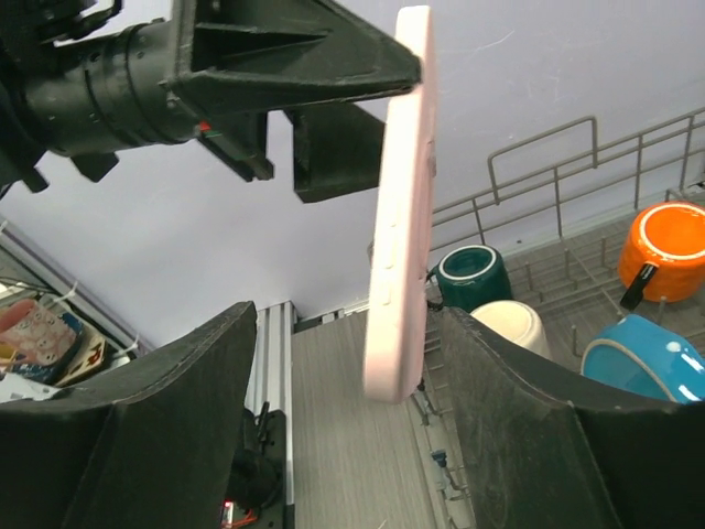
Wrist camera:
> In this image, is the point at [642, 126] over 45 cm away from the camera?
yes
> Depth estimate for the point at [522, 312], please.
approx. 44.7 cm
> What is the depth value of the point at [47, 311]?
approx. 85.0 cm
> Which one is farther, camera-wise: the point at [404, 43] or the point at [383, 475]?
the point at [383, 475]
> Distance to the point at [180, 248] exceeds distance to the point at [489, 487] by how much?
approx. 58.1 cm
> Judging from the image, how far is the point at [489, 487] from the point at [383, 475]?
approx. 45.6 cm
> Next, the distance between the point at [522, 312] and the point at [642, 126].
approx. 38.3 cm
